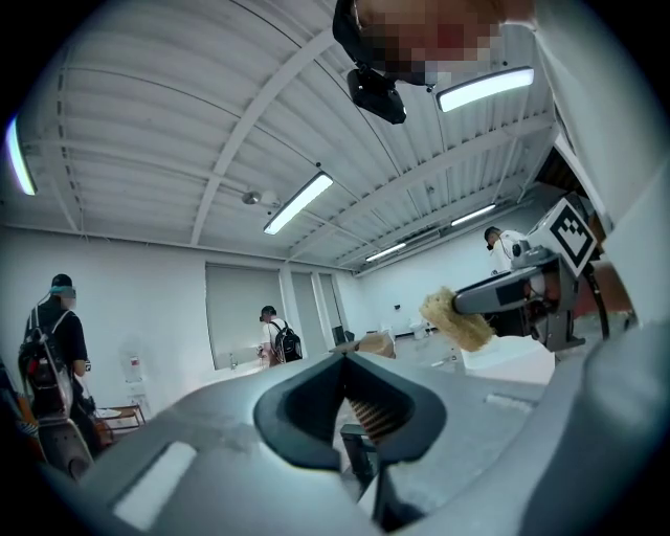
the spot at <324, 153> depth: 141.3 centimeters
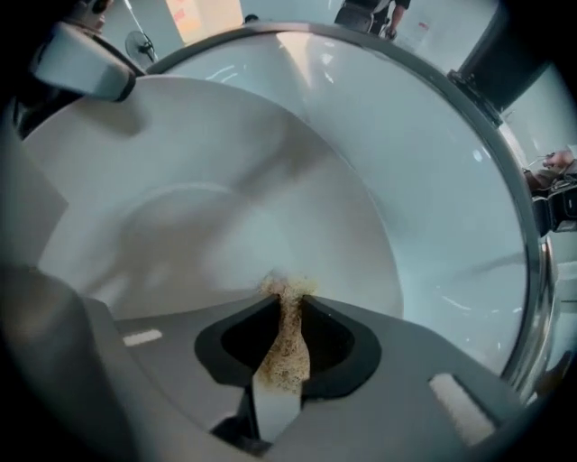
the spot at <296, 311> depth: 10.2 centimeters
